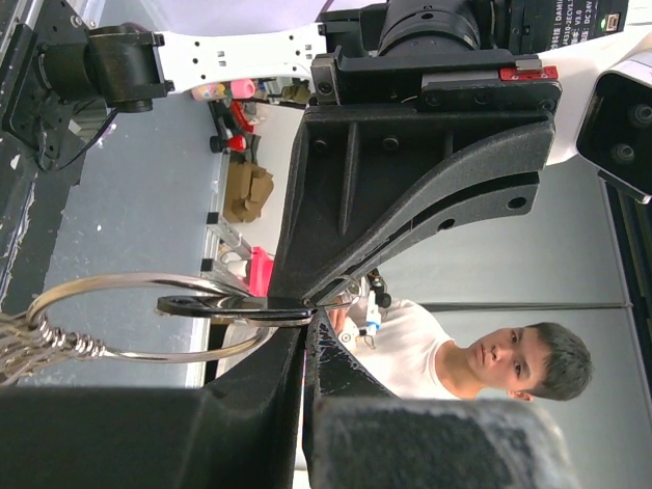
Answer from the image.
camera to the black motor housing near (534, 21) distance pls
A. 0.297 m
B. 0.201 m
B.
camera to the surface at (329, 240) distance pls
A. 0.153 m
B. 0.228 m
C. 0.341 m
A.
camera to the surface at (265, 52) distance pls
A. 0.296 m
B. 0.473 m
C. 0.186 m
B.
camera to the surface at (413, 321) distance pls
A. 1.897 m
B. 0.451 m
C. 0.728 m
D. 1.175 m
D.
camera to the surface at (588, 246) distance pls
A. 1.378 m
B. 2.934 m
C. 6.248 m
B.
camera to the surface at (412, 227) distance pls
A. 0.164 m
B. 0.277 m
A.
